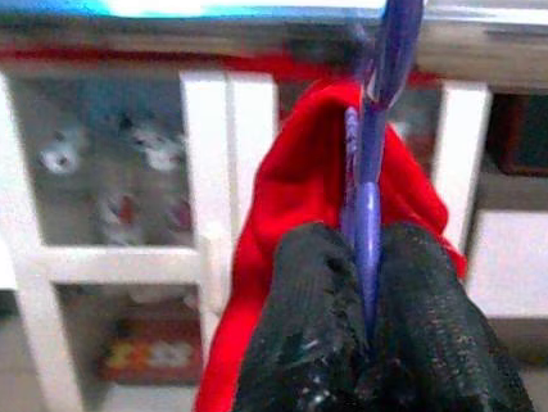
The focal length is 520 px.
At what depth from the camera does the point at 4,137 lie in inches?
30.54

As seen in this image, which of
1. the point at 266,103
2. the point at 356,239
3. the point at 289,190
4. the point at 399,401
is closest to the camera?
the point at 399,401

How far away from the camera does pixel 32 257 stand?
846 millimetres

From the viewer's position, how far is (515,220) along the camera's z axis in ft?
2.566

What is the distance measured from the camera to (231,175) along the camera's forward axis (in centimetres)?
78.9

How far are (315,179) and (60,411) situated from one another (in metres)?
1.007

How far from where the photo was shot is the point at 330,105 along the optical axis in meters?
0.135

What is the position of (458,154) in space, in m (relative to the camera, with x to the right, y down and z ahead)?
(0.272, -0.076, 0.738)

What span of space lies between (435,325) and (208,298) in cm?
82.4

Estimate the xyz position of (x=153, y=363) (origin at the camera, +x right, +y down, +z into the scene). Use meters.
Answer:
(-0.235, 0.310, 1.038)

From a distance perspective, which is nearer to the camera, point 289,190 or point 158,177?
point 289,190

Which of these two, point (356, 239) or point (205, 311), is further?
point (205, 311)

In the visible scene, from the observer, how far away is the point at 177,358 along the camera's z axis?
1038 millimetres

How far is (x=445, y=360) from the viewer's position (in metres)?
0.060

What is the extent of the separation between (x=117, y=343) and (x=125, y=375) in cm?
6.8

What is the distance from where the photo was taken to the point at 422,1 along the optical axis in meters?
0.066

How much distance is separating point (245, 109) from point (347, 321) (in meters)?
0.669

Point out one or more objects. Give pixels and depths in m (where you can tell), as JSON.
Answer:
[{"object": "steel rail", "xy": [168, 9]}, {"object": "red garment", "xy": [297, 212], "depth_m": 0.149}, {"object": "white cabinet", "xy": [107, 226], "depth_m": 0.907}, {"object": "purple hanger", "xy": [390, 48]}]
